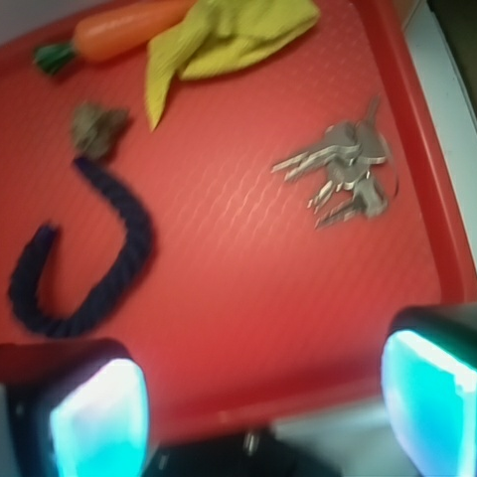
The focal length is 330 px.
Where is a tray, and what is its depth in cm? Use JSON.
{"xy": [253, 322], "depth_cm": 21.3}
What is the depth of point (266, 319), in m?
0.213
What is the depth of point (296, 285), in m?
0.214
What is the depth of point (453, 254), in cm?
19.9
